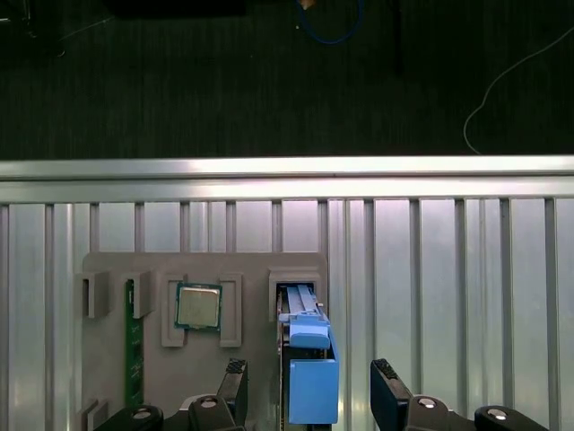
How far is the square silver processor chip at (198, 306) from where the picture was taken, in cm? 28 cm
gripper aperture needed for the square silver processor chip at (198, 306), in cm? 4 cm
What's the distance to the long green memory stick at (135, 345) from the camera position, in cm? 28 cm
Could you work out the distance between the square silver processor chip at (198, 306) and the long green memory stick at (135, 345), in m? 0.06 m
